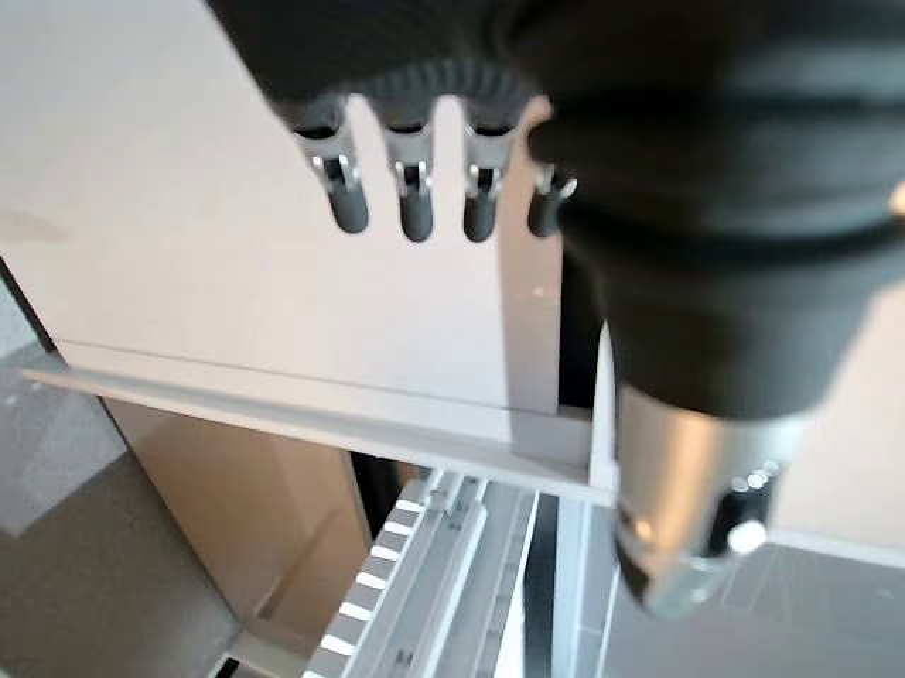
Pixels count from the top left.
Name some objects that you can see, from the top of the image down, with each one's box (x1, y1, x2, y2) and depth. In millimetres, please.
white cabinet: [0, 0, 905, 564]; 433 mm
beige cabinet panel: [107, 401, 369, 637]; 804 mm

